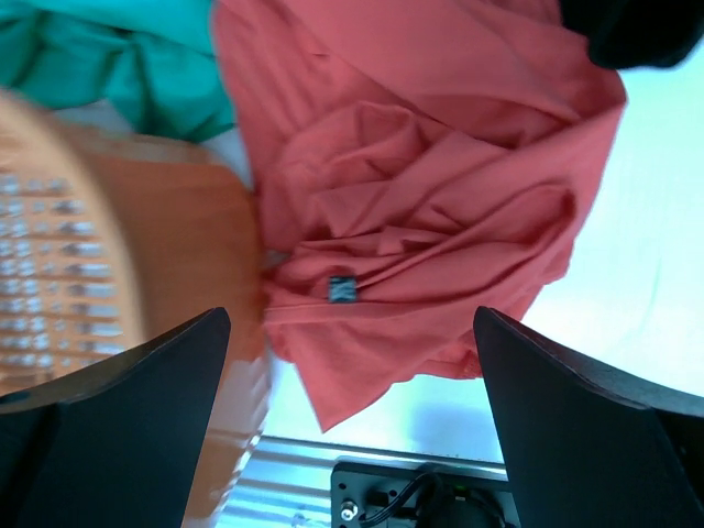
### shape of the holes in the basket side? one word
rectangular

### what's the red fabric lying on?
a white surface

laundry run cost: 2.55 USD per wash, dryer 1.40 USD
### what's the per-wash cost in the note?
2.55 USD

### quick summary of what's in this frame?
Two dark gripper fingers over a crumpled red cloth on a white surface, with an orange slotted plastic basket at left and teal fabric at top left.

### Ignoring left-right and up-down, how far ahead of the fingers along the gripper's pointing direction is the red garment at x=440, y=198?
About 8.8 centimeters along the axis.

